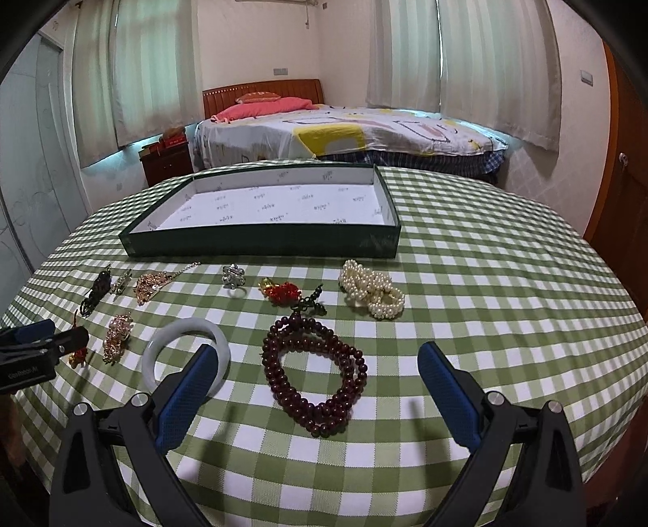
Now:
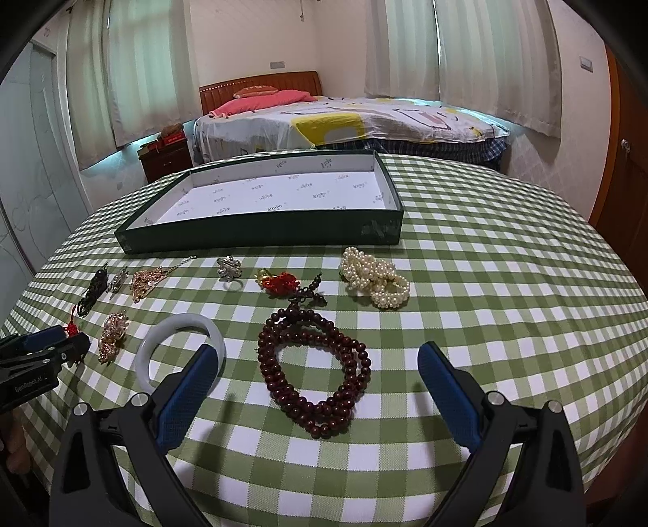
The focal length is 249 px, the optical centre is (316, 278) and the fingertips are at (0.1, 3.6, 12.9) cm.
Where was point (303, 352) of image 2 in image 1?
[304, 358]
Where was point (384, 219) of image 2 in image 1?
[383, 233]
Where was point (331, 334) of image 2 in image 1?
[330, 341]
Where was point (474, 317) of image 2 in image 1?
[464, 328]
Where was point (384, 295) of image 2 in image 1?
[381, 306]
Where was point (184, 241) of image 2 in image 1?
[187, 247]
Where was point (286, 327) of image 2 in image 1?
[289, 334]
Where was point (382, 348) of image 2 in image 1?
[377, 355]
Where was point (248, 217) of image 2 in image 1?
[252, 227]
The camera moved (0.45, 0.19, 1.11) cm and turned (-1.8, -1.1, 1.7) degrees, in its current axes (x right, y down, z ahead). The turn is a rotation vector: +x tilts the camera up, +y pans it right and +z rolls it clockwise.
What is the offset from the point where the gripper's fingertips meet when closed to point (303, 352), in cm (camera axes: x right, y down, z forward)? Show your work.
Same point in image 1: (304, 358)
Lens distortion: small
Without the rotation = (304, 358) rotated by (1.8, 1.1, -1.7) degrees = (311, 350)
Disparity in x = 311 - 303 = 8 px, too small to triangulate
Depth: about 14.3 cm
Right of the camera: about -0.8 cm
Down from the camera: about 4.4 cm
From the fingertips = (right, down, depth) - fingertips = (-0.8, 4.4, 14.3) - (0.1, 3.6, 12.9) = (-0.9, 0.8, 1.4) cm
Between the fingers? maybe
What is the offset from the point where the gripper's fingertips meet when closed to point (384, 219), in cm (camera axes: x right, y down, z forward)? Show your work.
Same point in image 1: (383, 233)
Lens distortion: small
Without the rotation = (383, 233) rotated by (1.8, 1.1, -1.7) degrees = (387, 223)
Disparity in y = 223 - 219 = 4 px, too small to triangulate
Depth: about 19.5 cm
Right of the camera: about 5.6 cm
Down from the camera: about -4.9 cm
From the fingertips = (right, down, depth) - fingertips = (5.6, -4.9, 19.5) - (0.1, 3.6, 12.9) = (5.5, -8.5, 6.6) cm
Between the fingers? no
